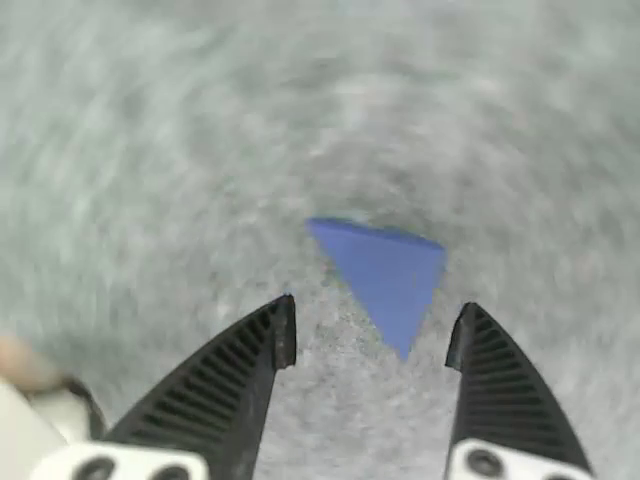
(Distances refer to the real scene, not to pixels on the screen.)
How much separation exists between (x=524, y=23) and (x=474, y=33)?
0.58 inches

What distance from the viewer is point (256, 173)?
14.8 cm

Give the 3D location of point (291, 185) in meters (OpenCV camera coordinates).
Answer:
(-0.013, -0.018, 0.150)

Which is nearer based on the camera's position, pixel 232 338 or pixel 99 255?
pixel 232 338

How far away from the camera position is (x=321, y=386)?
0.595 feet

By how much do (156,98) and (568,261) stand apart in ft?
0.493

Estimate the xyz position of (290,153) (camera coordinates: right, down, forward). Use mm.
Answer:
(-12, -28, 146)

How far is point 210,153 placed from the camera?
0.476 ft

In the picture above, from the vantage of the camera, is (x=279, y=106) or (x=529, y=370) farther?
(x=279, y=106)

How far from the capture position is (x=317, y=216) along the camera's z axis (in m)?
0.154

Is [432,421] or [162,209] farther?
[432,421]

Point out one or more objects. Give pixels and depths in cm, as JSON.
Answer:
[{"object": "loose blue triangle", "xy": [386, 270], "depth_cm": 16.2}]

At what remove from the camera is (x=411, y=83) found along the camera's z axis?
139mm

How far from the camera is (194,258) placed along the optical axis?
0.158m

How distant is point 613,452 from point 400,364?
0.110m

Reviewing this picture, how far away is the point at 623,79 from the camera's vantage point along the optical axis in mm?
140

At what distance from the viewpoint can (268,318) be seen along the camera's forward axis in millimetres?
120

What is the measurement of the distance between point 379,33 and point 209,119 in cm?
5.8
